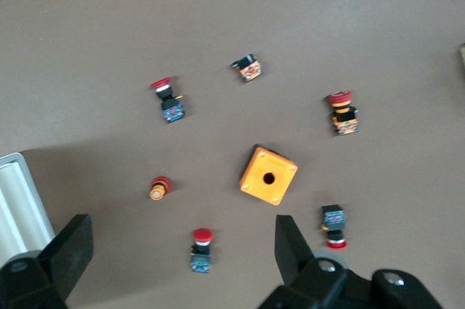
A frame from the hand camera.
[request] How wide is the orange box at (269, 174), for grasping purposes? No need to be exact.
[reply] roughly 8 centimetres
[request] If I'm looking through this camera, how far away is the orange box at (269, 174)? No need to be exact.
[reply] roughly 54 centimetres
